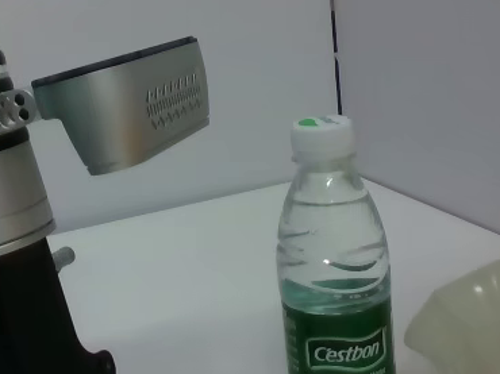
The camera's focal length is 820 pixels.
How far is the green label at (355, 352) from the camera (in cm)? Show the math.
Actual size ≈ 5.5 cm
Edges: (289, 356), (393, 350)
Apparent size = √((393 - 289)² + (356 - 350)²) = 104 px
Depth = focal length × actual size / apparent size = 820 × 5.5 / 104 = 43.4 cm
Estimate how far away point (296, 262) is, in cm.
43.1
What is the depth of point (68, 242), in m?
0.840
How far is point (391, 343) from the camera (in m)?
0.446
